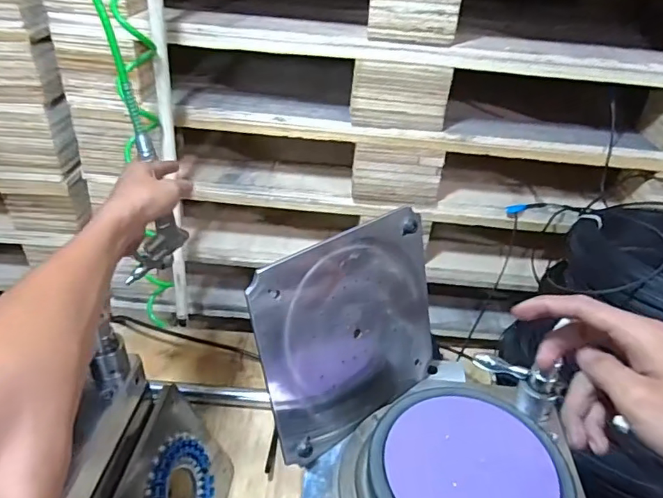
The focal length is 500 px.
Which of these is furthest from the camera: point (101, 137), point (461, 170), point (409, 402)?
point (461, 170)

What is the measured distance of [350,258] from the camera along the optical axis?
0.394 metres

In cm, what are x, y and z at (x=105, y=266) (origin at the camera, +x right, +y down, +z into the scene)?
(-17.0, 1.3, 38.0)

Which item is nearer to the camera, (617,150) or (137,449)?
(137,449)

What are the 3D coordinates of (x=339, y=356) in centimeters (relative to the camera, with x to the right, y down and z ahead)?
(0.6, 8.6, 40.2)

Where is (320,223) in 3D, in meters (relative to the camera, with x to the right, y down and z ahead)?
(-0.022, -0.053, 1.028)

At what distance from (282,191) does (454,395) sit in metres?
0.485

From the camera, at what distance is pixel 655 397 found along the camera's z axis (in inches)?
11.27

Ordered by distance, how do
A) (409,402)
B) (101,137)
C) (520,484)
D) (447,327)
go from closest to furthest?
(520,484) → (409,402) → (101,137) → (447,327)

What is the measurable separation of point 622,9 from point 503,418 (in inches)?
32.36

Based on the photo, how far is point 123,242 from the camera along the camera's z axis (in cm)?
42.6

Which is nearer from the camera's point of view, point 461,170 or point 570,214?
point 570,214

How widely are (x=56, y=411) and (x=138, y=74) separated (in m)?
0.609

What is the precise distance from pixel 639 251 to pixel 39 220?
3.275ft

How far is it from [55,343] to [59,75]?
638 millimetres

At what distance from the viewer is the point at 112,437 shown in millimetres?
451

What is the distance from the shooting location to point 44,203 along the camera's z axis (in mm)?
897

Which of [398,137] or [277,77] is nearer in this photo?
[398,137]

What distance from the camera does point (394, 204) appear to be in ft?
2.714

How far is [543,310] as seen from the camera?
35.4 cm

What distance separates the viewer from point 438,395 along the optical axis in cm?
42.8

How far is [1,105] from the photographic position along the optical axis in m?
0.804

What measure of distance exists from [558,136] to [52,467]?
0.767m
